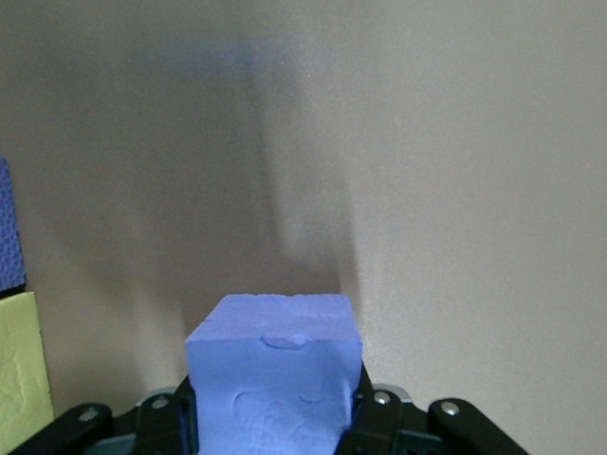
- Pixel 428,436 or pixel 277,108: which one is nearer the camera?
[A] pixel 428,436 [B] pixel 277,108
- A
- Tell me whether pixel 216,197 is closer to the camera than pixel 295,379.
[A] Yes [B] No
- B
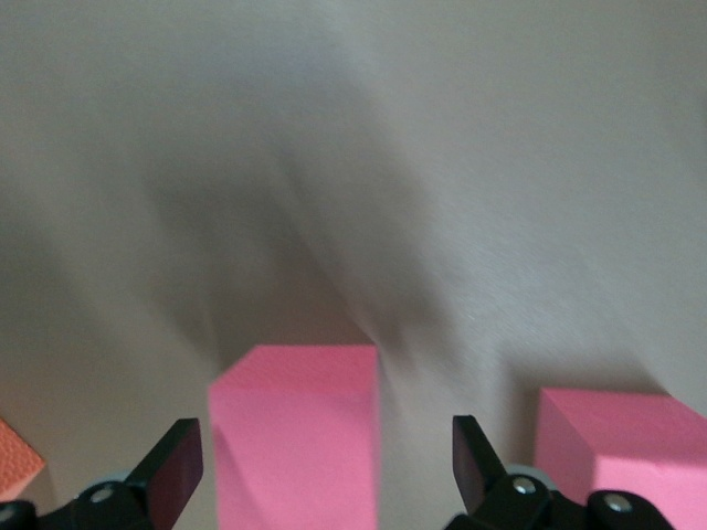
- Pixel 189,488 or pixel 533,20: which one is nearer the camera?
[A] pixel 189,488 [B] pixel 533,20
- A
